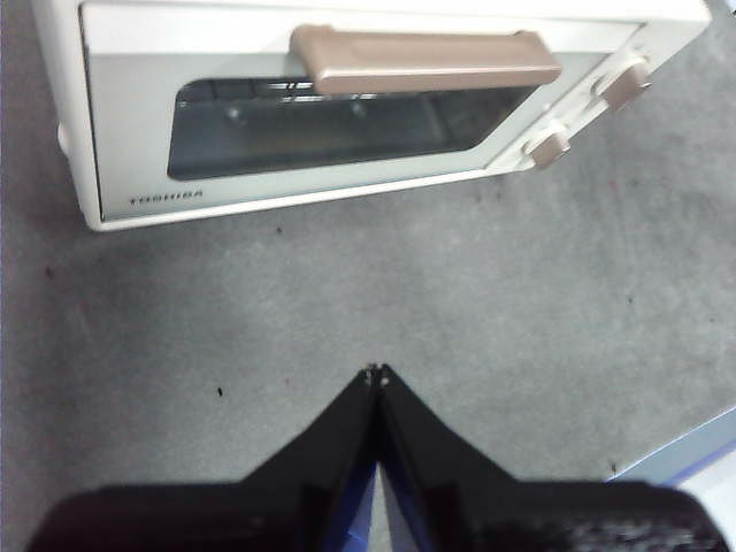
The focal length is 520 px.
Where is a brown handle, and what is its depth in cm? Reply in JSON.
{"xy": [343, 62], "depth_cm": 20.8}
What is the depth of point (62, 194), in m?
0.338
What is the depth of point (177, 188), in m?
0.301
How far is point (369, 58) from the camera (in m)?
0.215
